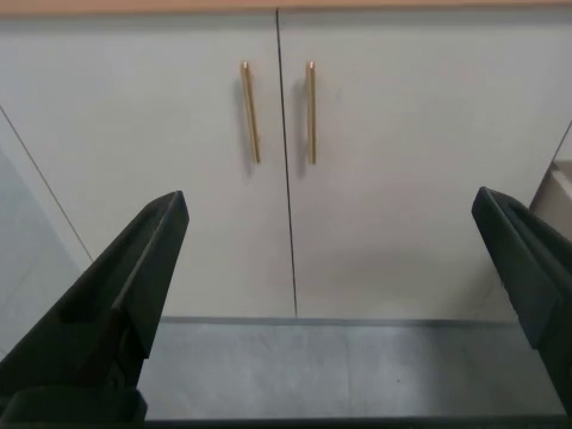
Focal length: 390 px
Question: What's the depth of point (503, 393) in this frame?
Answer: 35 in.

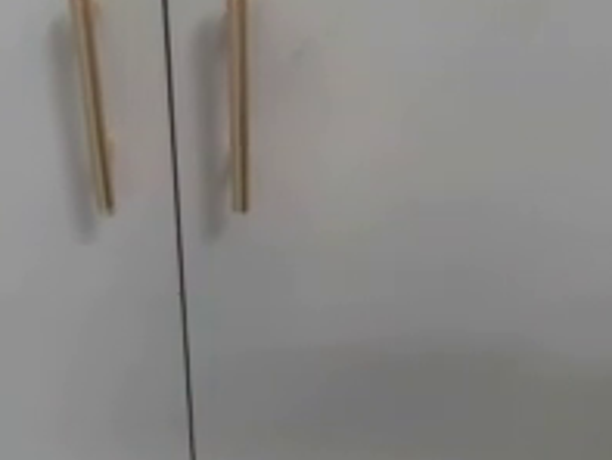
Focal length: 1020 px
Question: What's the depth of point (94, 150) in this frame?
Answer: 23 in.

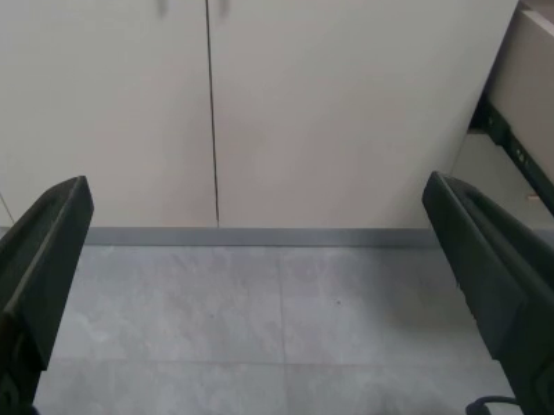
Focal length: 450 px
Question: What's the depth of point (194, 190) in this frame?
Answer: 33 in.

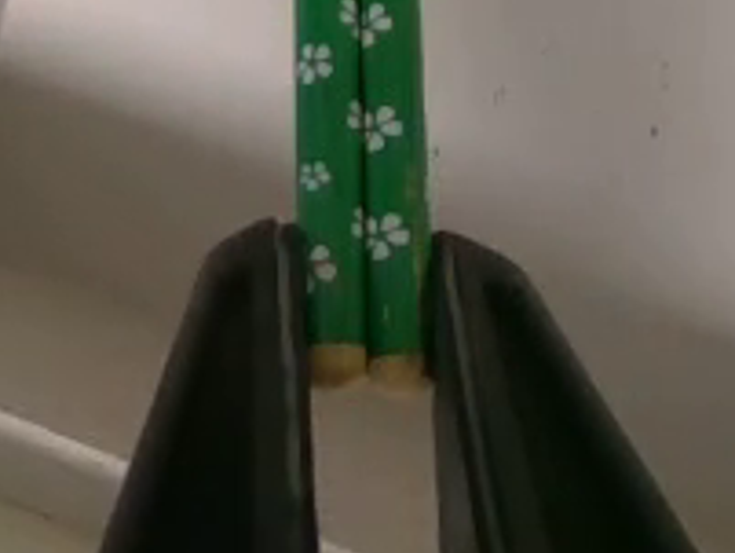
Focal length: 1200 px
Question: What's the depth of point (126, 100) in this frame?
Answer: 14 in.

